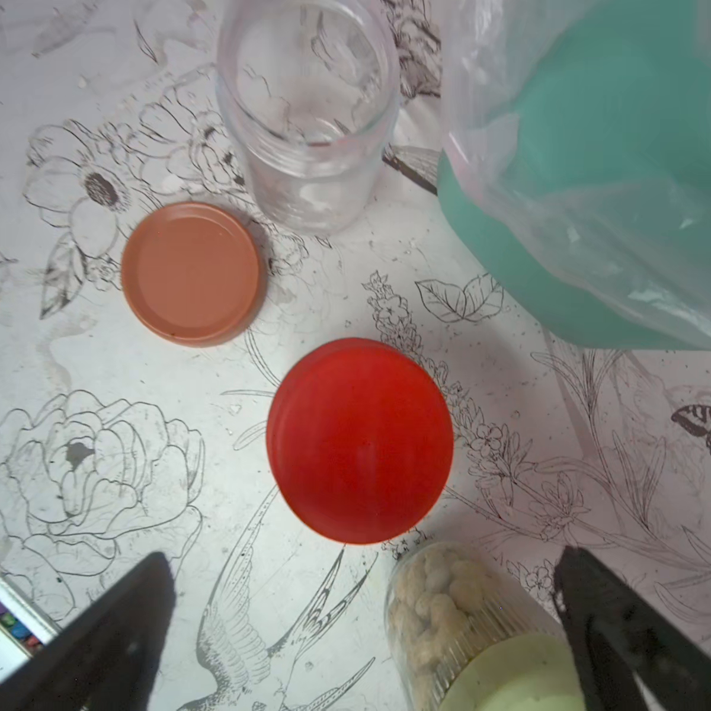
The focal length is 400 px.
1. Can you tell me the distance from the gripper's fingers to the jar at <306, 55>? Reply in plain English.
The straight-line distance between the gripper tips and the jar at <306, 55> is 203 mm.
2. hmm, the brown lid at <192, 260>... left of my hand or right? Reply in plain English.
With the gripper as reference, the brown lid at <192, 260> sits to the left.
3. Which side of the fingers is the red lid at <358, 433> on, and how far over? Reply in plain English.
I need to move sideways to line up with the red lid at <358, 433>, and the move is 4 mm left.
